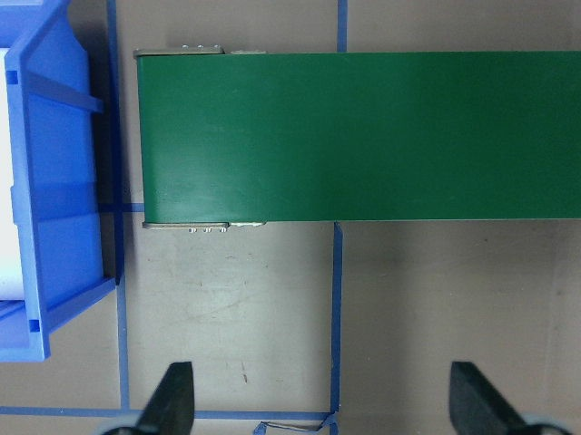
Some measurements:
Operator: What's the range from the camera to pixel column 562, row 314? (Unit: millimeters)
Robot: roughly 467 mm
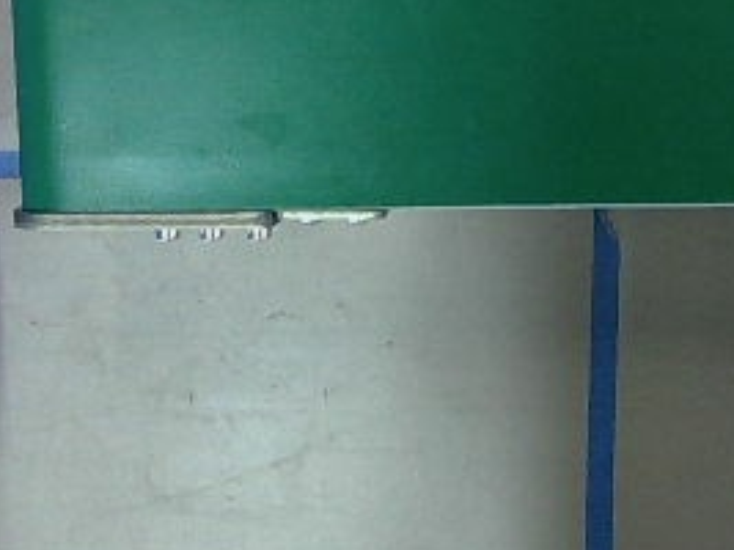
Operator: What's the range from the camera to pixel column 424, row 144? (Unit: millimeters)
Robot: roughly 386 mm
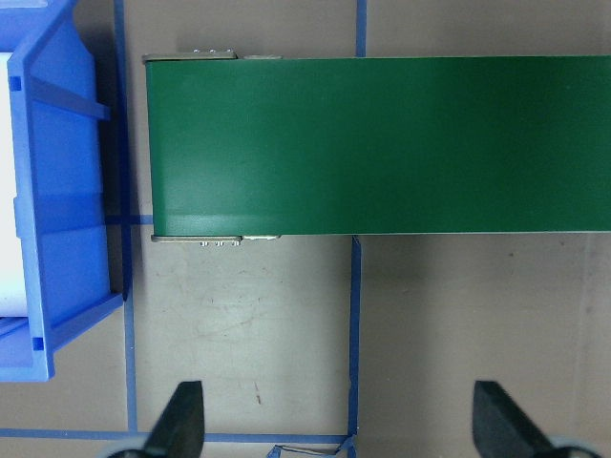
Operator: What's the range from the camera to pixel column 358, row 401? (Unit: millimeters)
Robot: roughly 478 mm
